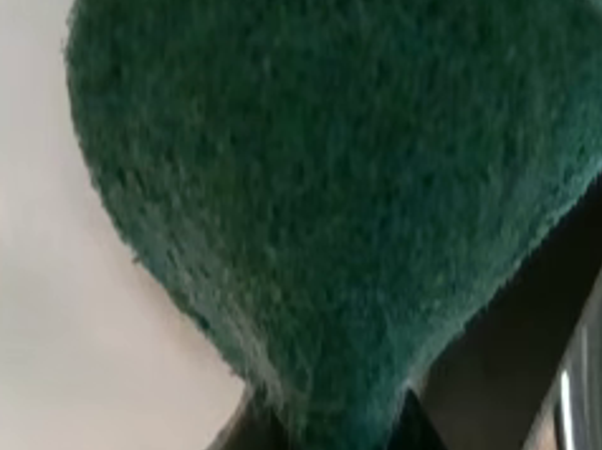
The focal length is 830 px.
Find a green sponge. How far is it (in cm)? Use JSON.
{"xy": [362, 89], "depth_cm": 7.9}
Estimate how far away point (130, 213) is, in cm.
8.5
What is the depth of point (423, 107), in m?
0.08
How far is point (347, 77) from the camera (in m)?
0.08
